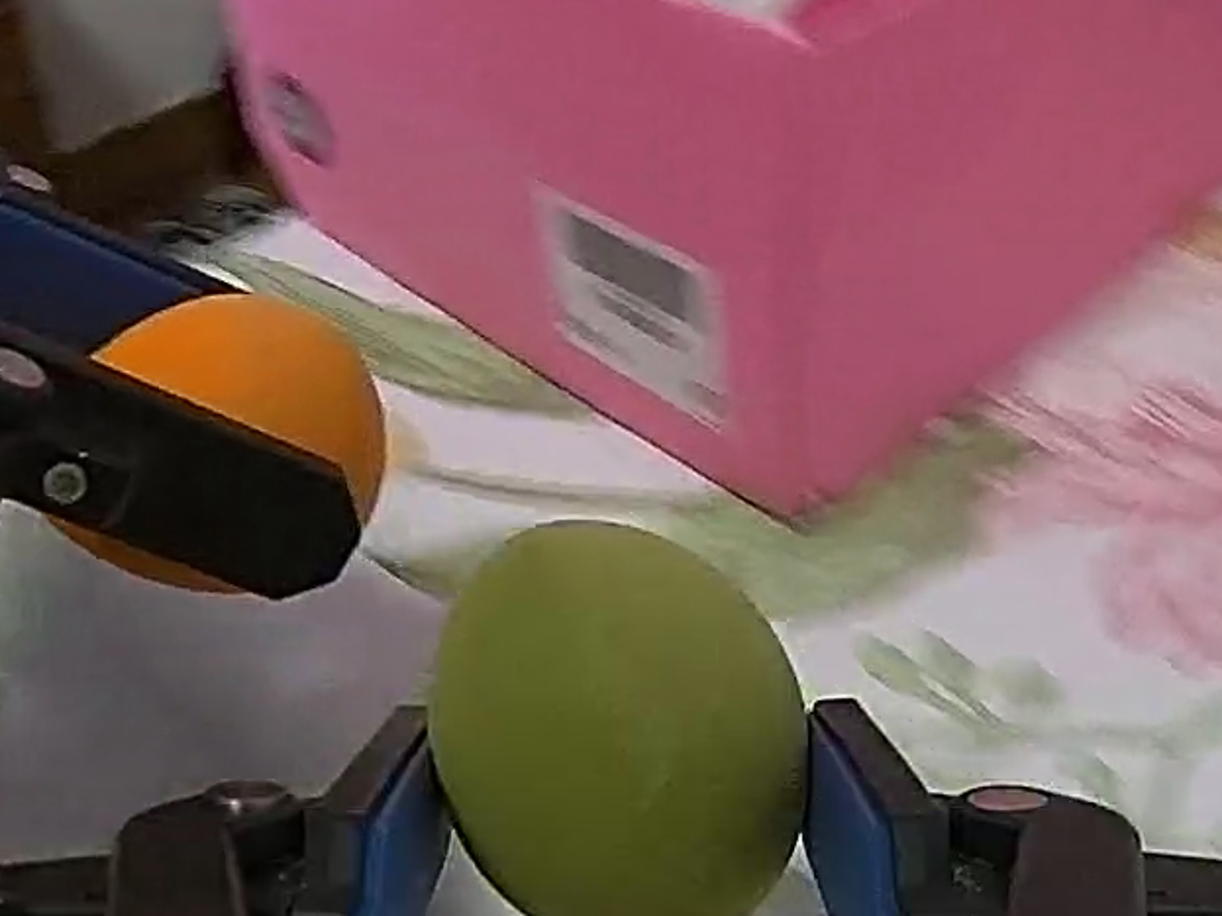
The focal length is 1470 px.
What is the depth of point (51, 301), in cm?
19.6
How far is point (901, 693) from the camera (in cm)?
26.0
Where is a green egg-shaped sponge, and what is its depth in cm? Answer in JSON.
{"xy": [614, 716], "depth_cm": 12.4}
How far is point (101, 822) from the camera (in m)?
0.245
